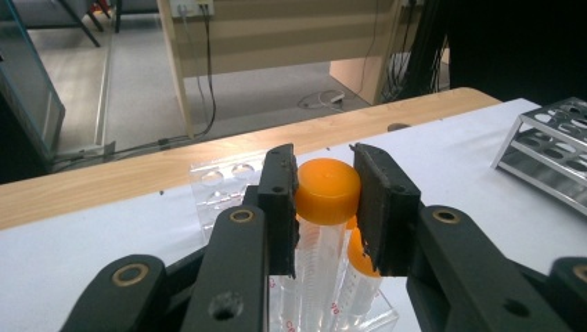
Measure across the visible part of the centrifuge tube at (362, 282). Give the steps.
Actual span ≈ 1.4 cm
Edges: (344, 278), (379, 286)
Span in the image = √((379 - 344)² + (286 - 278)²) = 36 px
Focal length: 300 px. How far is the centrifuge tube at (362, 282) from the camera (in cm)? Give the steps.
Depth = focal length · actual span / span in the image = 300 · 1.4 / 36 = 11.7 cm
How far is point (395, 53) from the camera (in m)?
1.72
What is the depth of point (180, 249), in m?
0.26
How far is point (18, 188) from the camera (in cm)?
33.3
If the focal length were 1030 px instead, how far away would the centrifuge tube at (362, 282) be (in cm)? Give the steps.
Depth = focal length · actual span / span in the image = 1030 · 1.4 / 36 = 40.1 cm
